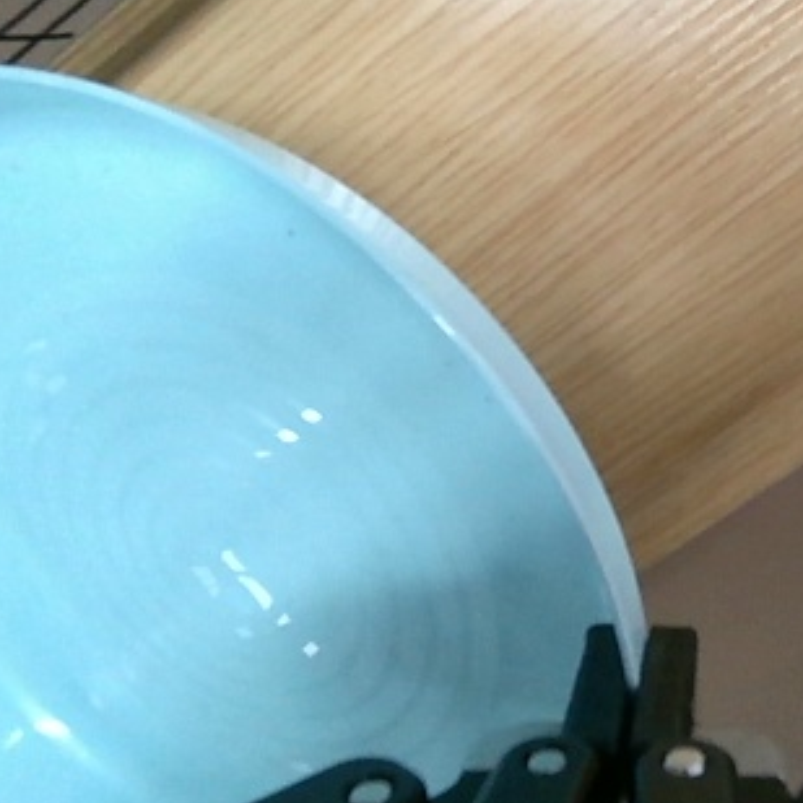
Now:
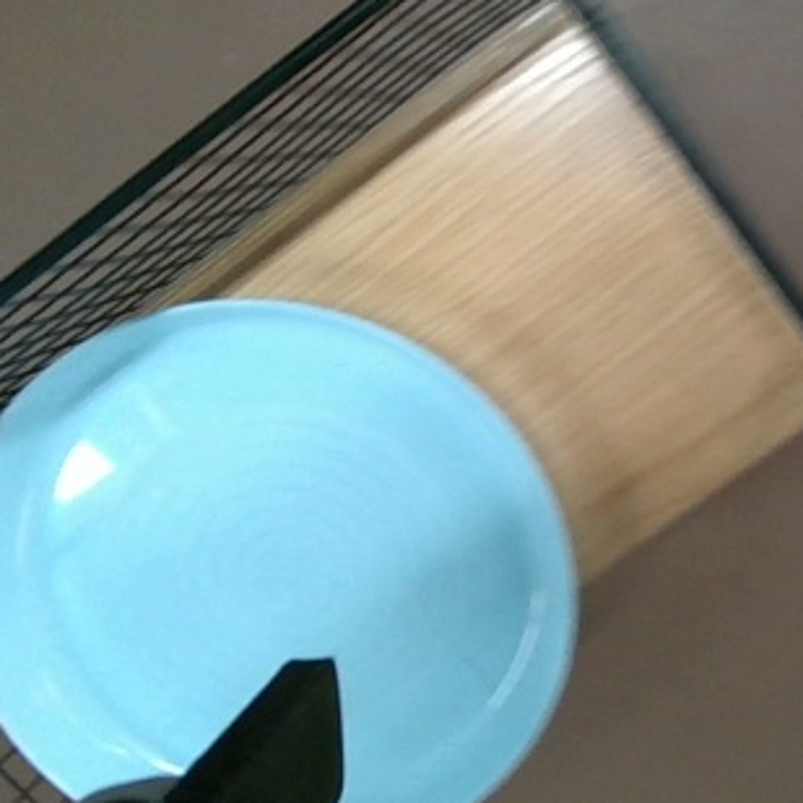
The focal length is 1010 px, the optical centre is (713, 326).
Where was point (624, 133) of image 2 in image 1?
out of view
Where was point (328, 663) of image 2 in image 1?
on the gripper
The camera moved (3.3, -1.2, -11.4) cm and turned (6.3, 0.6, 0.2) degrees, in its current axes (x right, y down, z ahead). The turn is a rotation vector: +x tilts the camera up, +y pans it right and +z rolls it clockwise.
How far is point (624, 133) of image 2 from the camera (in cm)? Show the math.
Same point in image 1: out of view, so can't triangulate
Estimated depth ≈ 30.0 cm
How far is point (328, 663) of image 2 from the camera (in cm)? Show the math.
Same point in image 1: it moves with the camera, so can't triangulate
Estimated depth ≈ 14.7 cm
